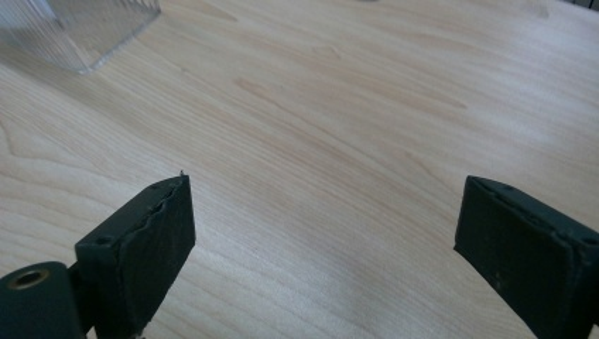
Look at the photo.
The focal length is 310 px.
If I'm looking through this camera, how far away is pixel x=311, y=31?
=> 233 mm
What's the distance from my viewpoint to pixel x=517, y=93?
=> 216 mm
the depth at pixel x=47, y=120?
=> 174 mm
